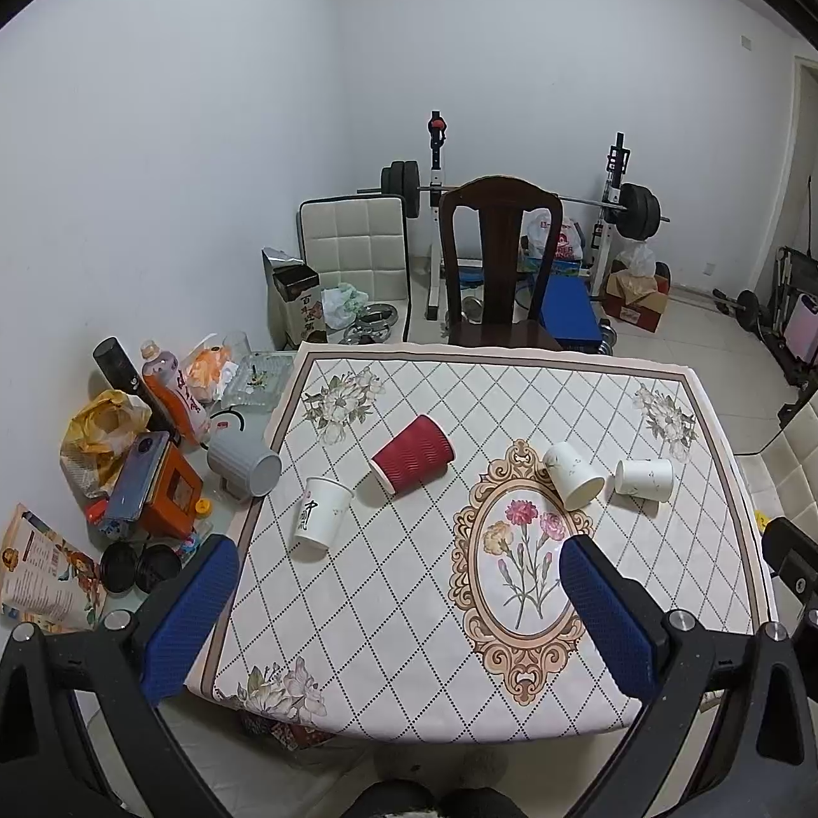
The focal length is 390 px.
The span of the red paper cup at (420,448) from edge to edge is 7.1 cm.
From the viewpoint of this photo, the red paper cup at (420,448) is 54.2 cm away.
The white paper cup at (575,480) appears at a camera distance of 49.2 cm.
